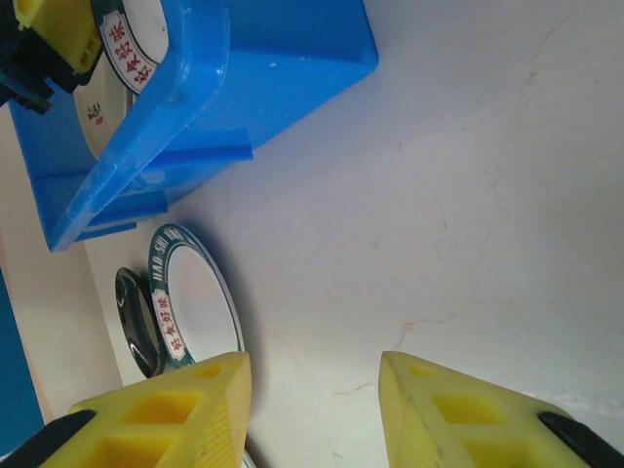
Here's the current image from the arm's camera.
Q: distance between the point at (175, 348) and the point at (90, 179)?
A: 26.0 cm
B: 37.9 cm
A

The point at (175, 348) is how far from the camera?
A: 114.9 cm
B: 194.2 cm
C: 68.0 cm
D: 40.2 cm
D

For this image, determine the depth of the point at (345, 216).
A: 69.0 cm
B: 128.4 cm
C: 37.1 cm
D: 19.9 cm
D

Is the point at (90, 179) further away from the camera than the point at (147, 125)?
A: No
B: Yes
B

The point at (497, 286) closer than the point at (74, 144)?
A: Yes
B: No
A

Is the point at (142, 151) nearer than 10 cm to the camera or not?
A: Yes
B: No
B

